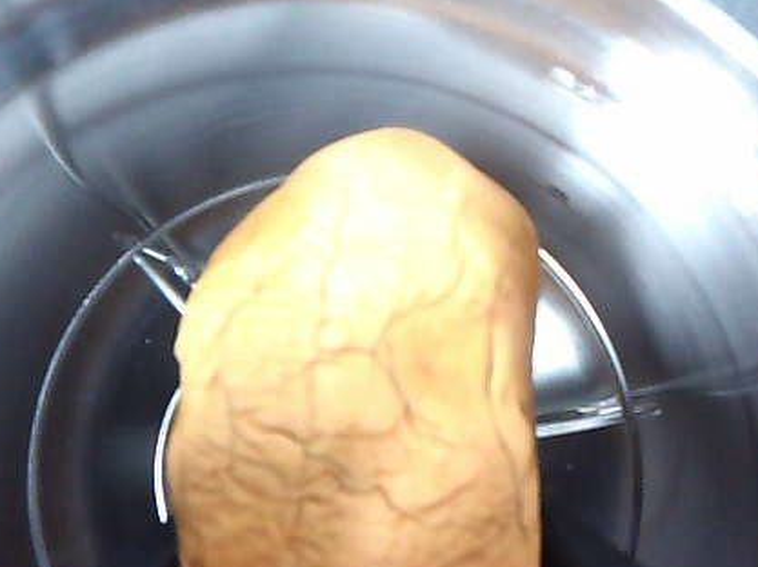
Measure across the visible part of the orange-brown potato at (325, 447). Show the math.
Physical span ≈ 4.5 cm
Edges: (168, 447), (535, 447)
Span in the image = 535 − 168 = 367 px
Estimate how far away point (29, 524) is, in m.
0.154
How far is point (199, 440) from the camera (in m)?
0.097
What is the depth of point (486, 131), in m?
0.168
